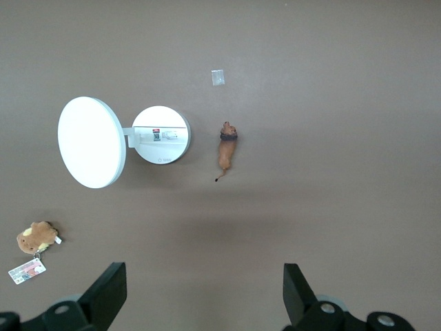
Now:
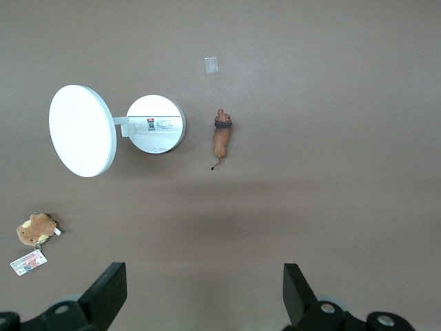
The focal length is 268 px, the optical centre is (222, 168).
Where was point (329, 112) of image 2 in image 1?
[334, 126]
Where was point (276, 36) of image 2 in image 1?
[283, 51]
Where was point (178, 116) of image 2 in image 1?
[184, 127]
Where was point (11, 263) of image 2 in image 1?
[9, 272]
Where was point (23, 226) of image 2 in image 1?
[23, 234]
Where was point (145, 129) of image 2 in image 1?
[151, 139]
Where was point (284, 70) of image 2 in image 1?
[289, 85]
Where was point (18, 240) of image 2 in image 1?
[17, 248]
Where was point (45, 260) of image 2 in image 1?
[44, 269]
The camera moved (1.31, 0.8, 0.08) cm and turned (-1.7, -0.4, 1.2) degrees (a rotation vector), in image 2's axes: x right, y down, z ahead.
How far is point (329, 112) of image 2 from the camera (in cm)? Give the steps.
Same point in image 1: (334, 126)
Lens distortion: small
With the camera's turn undone = (334, 126) rotated by (1.7, 0.4, -1.2) degrees = (336, 115)
Disparity in x = 336 - 329 = 7 px, too small to triangulate
Depth by eye ≈ 54.7 cm
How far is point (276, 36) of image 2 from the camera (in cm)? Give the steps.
Same point in image 1: (283, 51)
Lens distortion: small
With the camera's turn undone = (283, 51) rotated by (1.7, 0.4, -1.2) degrees = (283, 40)
Disparity in x = 283 - 276 = 7 px, too small to triangulate
Depth by eye ≈ 52.6 cm
